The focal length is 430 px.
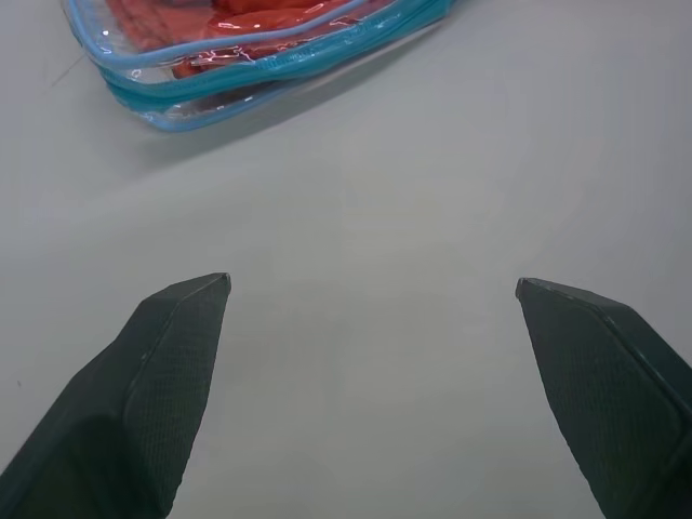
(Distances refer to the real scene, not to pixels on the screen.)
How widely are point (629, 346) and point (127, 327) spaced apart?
0.260 feet

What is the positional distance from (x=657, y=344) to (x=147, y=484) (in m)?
0.08

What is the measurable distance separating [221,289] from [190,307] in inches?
0.75

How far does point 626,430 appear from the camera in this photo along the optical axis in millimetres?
64

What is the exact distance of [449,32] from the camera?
24.6 cm

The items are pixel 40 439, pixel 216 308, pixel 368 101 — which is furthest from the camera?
pixel 368 101

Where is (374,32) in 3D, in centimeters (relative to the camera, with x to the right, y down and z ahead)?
(1.6, -12.5, 23.3)

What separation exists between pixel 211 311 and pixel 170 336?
2.2cm

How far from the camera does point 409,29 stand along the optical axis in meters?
0.24

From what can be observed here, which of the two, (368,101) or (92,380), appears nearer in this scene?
(92,380)

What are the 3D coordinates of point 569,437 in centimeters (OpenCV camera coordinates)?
(4.1, 3.3, 7.8)

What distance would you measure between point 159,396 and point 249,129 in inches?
7.71

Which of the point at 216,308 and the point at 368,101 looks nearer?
the point at 216,308

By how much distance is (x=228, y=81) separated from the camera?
0.709 feet

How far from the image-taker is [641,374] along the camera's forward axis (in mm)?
62

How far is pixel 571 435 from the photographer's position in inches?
3.04

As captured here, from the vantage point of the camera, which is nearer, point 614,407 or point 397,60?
point 614,407

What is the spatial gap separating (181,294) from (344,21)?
212 millimetres

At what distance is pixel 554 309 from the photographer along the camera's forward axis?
0.09 m

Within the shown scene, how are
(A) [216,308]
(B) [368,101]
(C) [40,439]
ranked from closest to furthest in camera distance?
(C) [40,439] < (A) [216,308] < (B) [368,101]

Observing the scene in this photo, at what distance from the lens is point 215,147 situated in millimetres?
233

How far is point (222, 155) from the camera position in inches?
9.09

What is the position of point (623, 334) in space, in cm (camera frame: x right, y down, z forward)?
(4.4, 1.2, 6.8)
